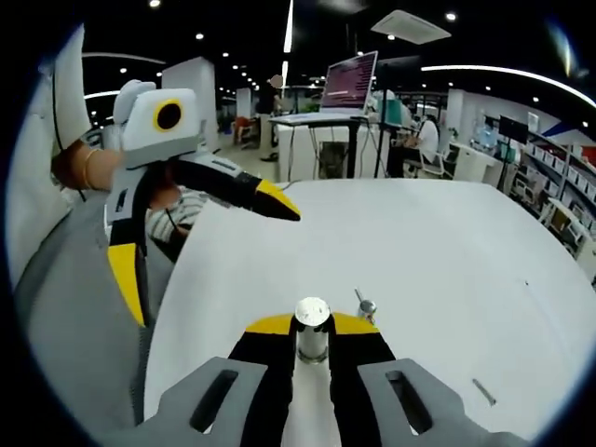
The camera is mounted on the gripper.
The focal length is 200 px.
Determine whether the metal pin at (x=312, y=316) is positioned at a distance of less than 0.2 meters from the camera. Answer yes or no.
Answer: yes
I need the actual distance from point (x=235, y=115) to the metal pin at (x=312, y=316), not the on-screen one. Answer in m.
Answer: That's roughly 5.904 meters.
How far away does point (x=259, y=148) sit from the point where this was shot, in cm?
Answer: 419.1 centimeters or so.
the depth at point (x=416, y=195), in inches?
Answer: Around 18.2 inches.
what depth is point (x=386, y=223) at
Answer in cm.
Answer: It's about 34.5 centimeters away.
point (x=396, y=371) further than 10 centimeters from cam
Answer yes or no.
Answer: no
